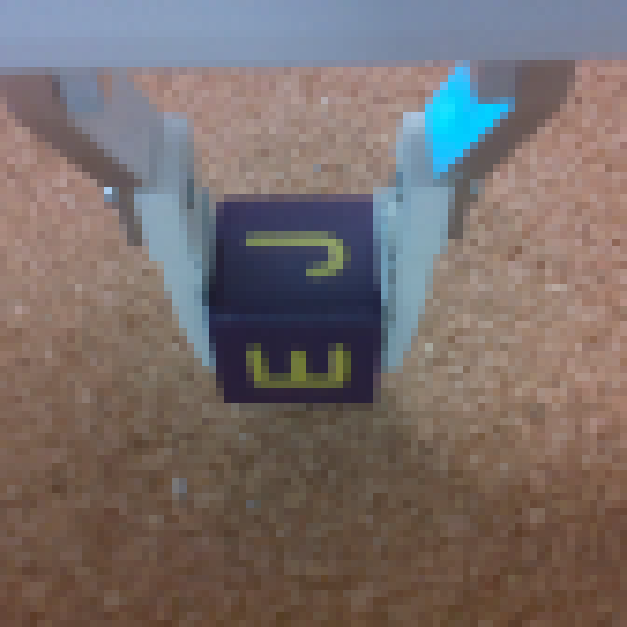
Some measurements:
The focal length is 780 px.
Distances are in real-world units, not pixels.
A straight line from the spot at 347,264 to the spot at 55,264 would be 0.134 metres long.
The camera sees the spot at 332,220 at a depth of 0.177 metres.
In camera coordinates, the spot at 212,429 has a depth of 0.227 metres.
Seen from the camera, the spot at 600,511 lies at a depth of 0.201 metres.
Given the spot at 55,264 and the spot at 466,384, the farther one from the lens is the spot at 55,264.
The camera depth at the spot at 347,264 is 0.170 metres.
